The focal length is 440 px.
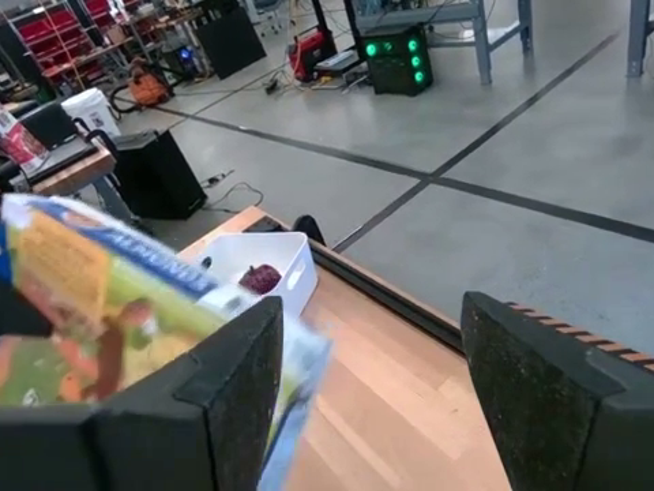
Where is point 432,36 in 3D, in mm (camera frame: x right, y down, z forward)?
(836, -1655, 3494)

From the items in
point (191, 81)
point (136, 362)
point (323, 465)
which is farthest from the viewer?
point (191, 81)

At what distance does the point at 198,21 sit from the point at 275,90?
1916 millimetres

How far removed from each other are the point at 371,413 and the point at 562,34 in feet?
13.381

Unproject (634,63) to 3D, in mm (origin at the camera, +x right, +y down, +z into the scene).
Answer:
(1911, -1130, 2734)

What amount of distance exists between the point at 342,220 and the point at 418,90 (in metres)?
1.709

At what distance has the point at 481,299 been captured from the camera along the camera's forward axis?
0.098 m

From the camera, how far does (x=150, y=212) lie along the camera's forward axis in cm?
319.4

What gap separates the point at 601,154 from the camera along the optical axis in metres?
2.207

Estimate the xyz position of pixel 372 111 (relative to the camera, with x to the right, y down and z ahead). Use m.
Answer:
(0.373, -1.095, 3.619)

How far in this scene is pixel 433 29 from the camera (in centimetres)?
351.1

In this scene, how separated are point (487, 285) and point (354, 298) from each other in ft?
4.099

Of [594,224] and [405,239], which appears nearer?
[594,224]

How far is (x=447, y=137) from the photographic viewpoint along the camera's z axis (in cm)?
286.4

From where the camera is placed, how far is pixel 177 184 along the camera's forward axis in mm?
3027

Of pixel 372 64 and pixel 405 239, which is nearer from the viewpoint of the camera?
pixel 405 239

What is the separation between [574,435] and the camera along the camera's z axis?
64 millimetres

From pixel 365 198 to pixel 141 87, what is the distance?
16.256 ft

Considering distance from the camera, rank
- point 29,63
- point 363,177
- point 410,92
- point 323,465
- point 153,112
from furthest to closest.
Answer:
1. point 153,112
2. point 29,63
3. point 410,92
4. point 363,177
5. point 323,465

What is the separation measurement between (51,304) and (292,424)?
0.166 metres

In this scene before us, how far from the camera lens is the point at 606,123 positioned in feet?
7.901

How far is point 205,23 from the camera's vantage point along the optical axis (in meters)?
5.845

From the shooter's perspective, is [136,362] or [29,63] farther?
[29,63]
